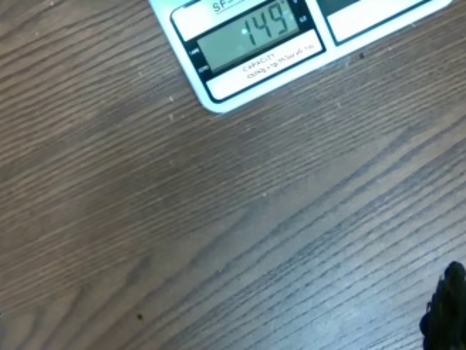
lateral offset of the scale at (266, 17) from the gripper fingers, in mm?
right by 25 mm
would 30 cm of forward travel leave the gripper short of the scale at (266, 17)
nope
